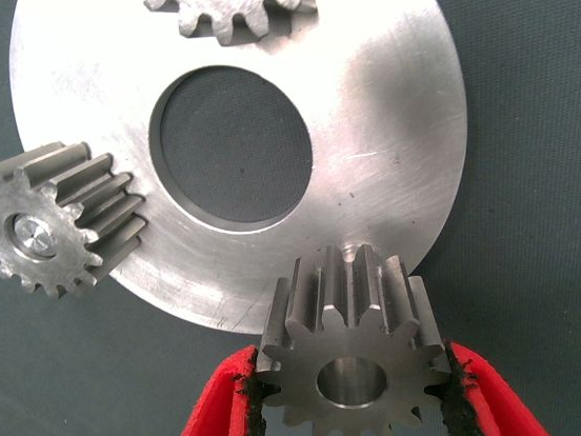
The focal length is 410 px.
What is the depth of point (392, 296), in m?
0.089
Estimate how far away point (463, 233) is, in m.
0.131
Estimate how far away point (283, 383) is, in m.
0.089
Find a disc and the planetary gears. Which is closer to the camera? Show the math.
Disc: pixel (395, 137), depth ≈ 11.3 cm
Planetary gears: pixel (346, 348), depth ≈ 8.3 cm
Depths: 8.3 < 11.3
Answer: planetary gears
